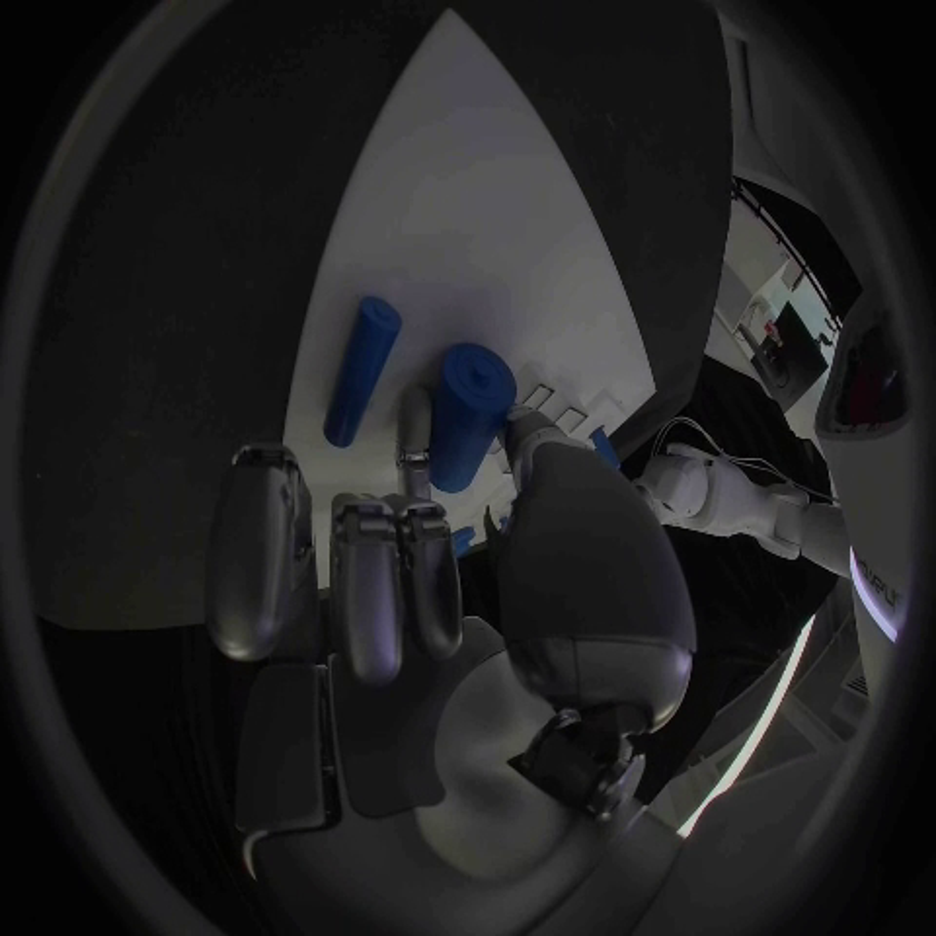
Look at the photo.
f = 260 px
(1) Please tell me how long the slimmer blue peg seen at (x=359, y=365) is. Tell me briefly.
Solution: Roughly 0.049 meters at its longest.
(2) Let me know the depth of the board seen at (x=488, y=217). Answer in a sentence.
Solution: The board seen at (x=488, y=217) sits about 0.071 meters away.
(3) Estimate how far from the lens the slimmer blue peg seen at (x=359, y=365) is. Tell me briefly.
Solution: Depth: 0.077 meters.
